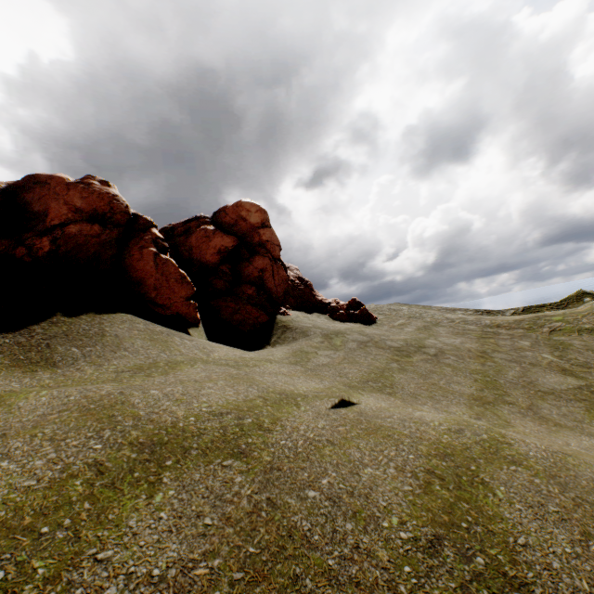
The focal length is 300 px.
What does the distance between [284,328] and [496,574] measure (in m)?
13.3

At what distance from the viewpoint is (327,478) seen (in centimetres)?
385

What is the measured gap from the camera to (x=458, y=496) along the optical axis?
4000 millimetres

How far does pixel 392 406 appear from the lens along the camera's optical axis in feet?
25.5

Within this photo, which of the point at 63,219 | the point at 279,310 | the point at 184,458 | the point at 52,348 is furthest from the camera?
the point at 279,310

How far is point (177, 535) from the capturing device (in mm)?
2951

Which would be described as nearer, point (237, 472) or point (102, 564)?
point (102, 564)

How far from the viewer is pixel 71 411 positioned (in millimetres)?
4512

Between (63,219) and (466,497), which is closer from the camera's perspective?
(466,497)

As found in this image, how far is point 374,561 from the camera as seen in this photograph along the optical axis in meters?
2.98

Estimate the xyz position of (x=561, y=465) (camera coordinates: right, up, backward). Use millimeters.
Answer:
(4473, -2854, -5031)

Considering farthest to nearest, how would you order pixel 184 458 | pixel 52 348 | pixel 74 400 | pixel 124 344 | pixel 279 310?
pixel 279 310
pixel 124 344
pixel 52 348
pixel 74 400
pixel 184 458

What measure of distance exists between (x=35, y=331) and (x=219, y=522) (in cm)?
687

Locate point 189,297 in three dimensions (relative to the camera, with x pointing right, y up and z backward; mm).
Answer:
(-4328, -19, -11992)

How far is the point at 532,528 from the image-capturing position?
3650mm

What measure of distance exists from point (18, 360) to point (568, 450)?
1149 centimetres

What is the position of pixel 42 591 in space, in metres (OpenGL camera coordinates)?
(-2.03, -2.34, -2.36)

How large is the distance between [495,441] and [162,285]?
36.2ft

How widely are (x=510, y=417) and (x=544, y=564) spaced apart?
21.6 ft

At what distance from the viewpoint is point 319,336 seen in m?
14.7

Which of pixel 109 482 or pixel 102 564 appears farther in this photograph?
pixel 109 482

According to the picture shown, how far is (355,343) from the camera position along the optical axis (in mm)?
14219

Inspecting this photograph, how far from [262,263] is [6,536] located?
1737 cm
